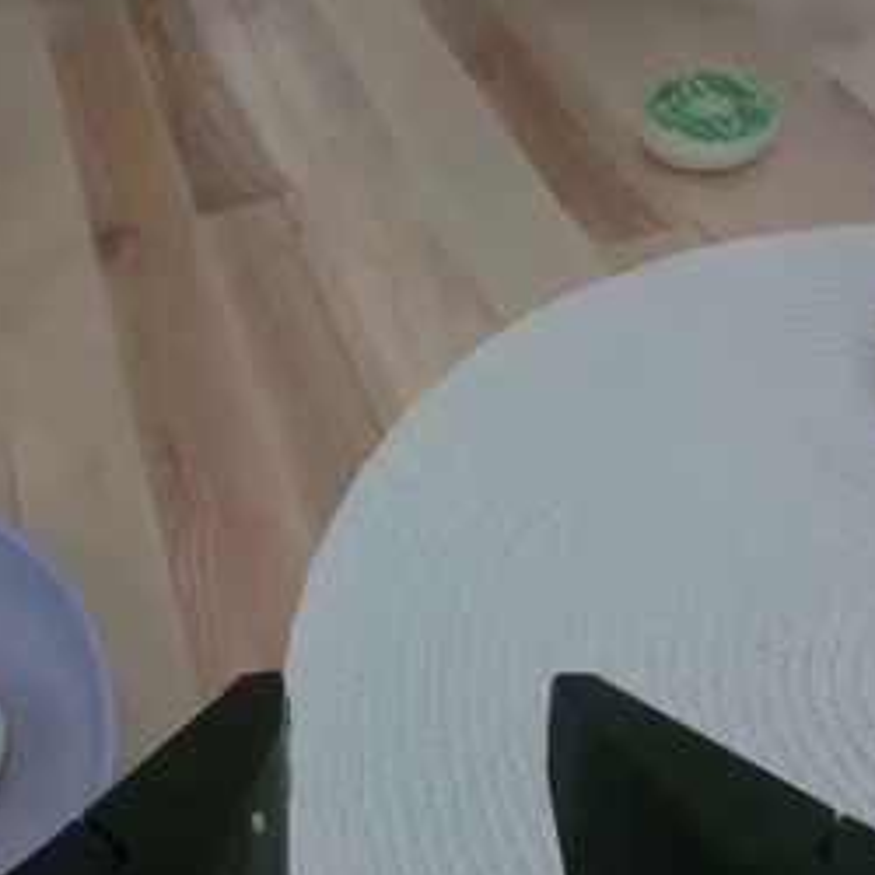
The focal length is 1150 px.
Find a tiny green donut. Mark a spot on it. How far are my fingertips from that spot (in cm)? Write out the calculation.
Where the fingertips would meet: at (425, 711), depth ≈ 10.9 cm
Tiny green donut: at (708, 117), depth ≈ 43.2 cm
Ahead = object depth - fingertip depth = 43.2 - 10.9 = 32.3 cm
Right of the fingertips ≈ 13.9 cm
Down from the fingertips ≈ -17.0 cm
Straight-line distance = √(ahead² + right² + down²) = √(32.3² + 13.9² + (-17.0)²) = 39.1 cm
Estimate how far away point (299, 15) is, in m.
0.548
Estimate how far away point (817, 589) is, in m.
0.311
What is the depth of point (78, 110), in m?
0.522
